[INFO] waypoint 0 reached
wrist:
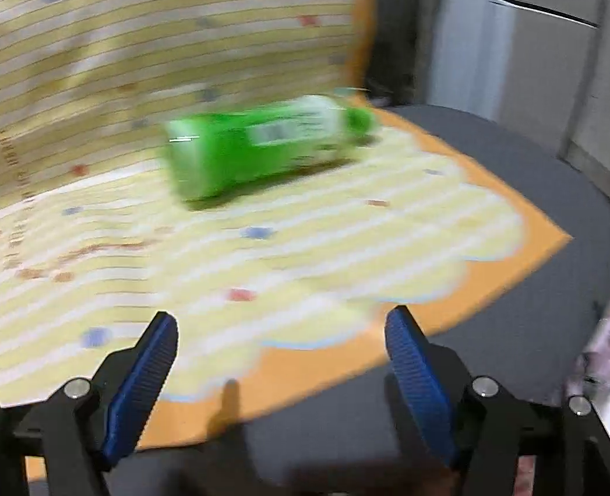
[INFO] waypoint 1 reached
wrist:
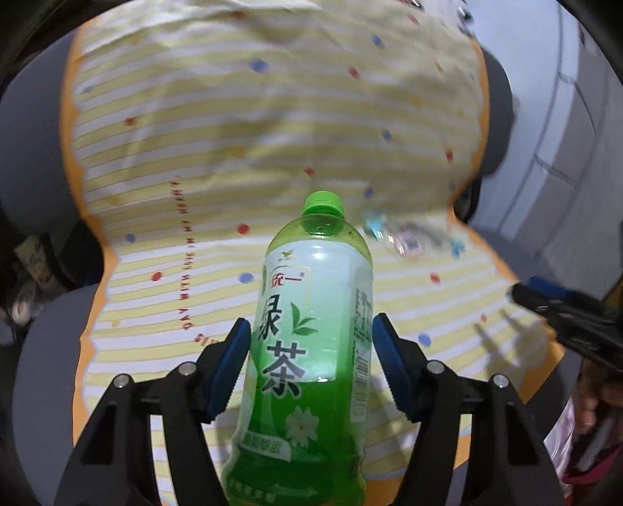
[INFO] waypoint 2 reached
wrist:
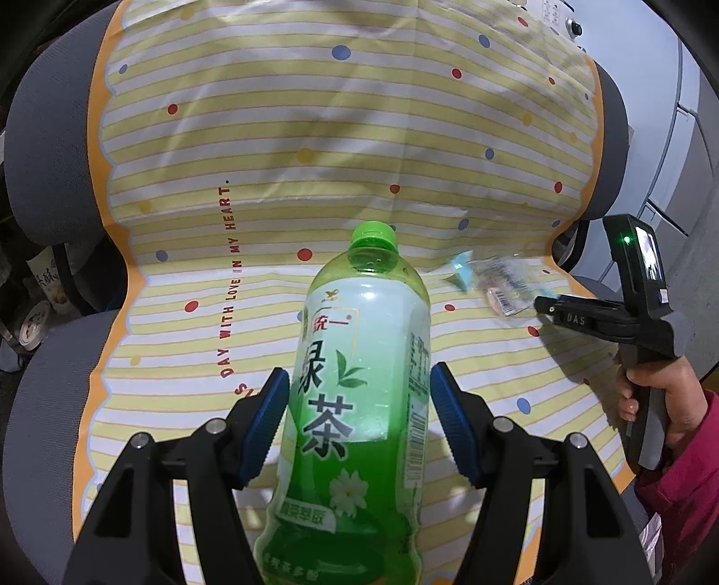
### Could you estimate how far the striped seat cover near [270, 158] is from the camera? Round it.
20 cm

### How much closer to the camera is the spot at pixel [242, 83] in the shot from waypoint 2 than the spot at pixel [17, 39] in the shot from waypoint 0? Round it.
7 cm

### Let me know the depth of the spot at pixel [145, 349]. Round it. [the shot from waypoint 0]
9 cm

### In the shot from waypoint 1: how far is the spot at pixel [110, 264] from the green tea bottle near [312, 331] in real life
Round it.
32 cm

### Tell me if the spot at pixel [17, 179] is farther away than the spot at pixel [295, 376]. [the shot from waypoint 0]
yes

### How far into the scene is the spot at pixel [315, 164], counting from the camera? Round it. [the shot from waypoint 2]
21 cm

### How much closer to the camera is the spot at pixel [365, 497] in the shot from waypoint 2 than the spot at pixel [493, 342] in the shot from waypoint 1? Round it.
13 cm

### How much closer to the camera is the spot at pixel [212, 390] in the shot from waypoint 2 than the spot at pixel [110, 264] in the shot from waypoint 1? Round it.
8 cm

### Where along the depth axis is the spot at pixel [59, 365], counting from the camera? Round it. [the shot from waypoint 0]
17 cm

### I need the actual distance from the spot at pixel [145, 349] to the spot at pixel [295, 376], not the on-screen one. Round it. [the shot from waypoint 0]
10 cm

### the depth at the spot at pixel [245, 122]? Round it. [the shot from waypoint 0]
27 cm

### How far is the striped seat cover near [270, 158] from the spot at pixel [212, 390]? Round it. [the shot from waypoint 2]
19 cm

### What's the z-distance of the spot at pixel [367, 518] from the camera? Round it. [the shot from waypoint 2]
6 cm

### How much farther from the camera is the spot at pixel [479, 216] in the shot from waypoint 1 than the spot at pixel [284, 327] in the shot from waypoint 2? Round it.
39 cm

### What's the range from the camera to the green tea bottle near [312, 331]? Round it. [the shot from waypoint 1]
9 cm

